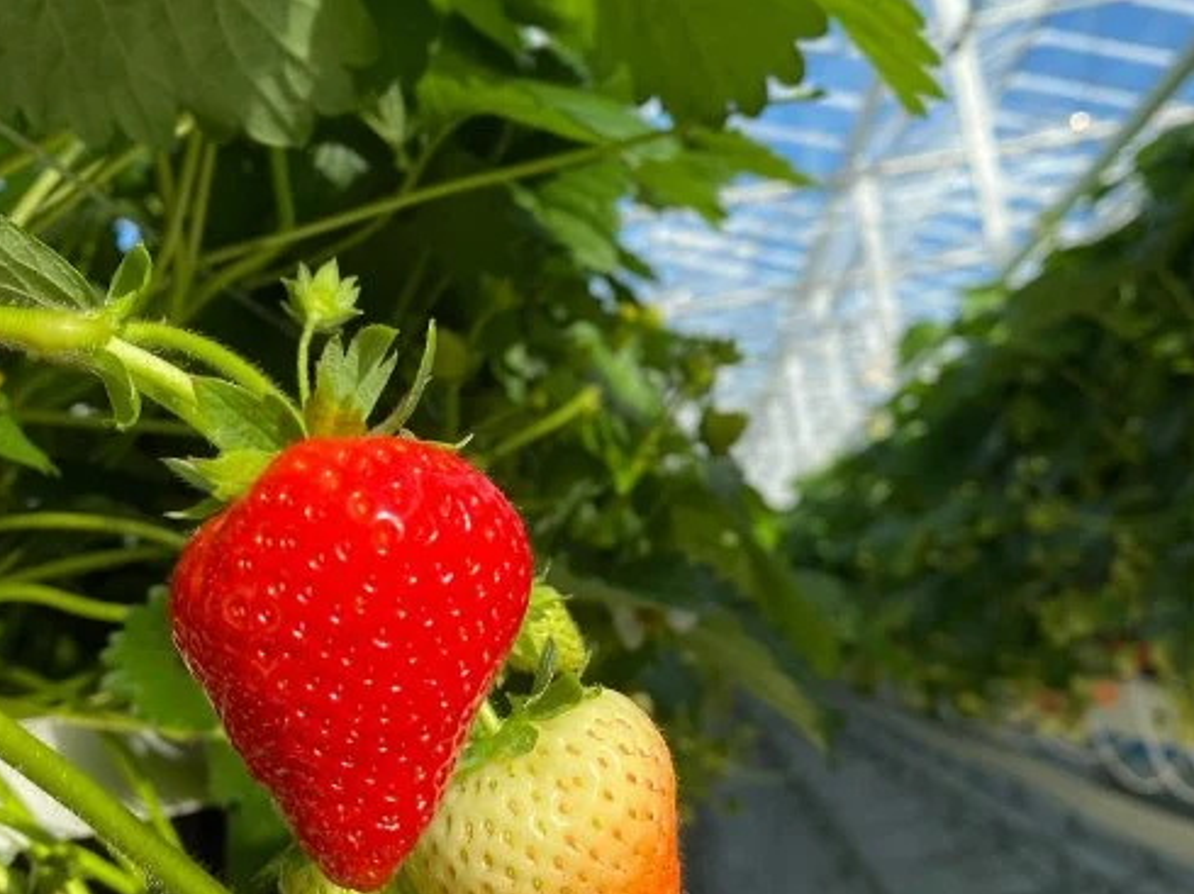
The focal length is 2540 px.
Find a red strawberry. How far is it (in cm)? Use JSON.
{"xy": [352, 637], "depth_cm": 24.6}
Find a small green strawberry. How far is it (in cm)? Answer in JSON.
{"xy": [566, 853], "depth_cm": 26.0}
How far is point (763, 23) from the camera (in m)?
0.429
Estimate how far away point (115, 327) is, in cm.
24.2
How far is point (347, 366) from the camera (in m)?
0.254
